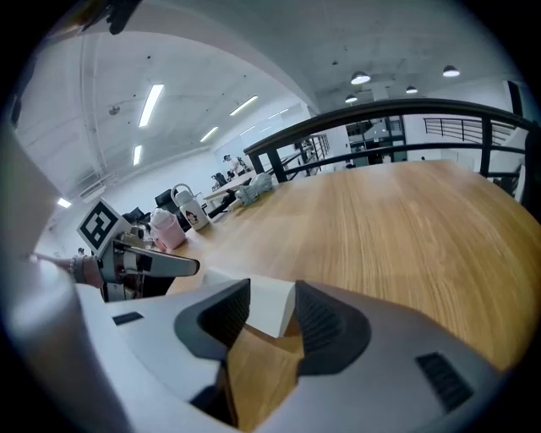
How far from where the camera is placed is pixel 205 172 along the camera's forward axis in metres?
5.429

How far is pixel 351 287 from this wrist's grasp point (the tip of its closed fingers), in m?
0.108

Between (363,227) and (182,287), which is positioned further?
(182,287)

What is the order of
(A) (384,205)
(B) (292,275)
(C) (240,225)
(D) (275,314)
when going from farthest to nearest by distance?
(C) (240,225) > (A) (384,205) > (B) (292,275) > (D) (275,314)

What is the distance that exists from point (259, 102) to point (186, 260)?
19.101 ft

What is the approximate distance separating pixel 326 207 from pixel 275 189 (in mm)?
333

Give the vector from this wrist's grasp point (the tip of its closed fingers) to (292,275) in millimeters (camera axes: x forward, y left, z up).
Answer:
(70, -38, -32)

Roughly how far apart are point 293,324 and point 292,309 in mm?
19

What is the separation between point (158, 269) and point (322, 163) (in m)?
0.787

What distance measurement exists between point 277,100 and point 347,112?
5.012 m

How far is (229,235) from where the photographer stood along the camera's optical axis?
0.366 metres

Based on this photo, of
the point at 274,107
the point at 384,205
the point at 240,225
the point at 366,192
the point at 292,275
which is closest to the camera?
the point at 292,275

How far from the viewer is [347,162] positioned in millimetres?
5564

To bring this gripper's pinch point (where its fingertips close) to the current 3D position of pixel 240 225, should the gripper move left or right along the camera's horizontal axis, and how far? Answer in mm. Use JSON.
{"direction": "left", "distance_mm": 94}

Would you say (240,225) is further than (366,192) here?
Yes

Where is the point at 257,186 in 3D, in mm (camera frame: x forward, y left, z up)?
(578, 68, 144)

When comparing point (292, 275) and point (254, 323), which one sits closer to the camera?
point (254, 323)

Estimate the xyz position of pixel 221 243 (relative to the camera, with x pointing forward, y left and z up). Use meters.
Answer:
(0.342, 0.144, -0.075)

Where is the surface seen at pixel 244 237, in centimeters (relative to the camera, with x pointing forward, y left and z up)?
(32.3, 7.1, -5.1)

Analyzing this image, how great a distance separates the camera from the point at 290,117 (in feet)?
13.194

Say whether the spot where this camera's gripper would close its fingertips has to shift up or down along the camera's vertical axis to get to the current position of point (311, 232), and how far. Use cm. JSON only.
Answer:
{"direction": "up", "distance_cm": 2.4}

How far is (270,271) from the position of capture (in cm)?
19.7

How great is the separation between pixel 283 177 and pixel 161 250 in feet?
2.586

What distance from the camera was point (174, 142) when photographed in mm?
4232

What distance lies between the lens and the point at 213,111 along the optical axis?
3.926m

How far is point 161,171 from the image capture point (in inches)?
157.75

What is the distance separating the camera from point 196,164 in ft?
16.696
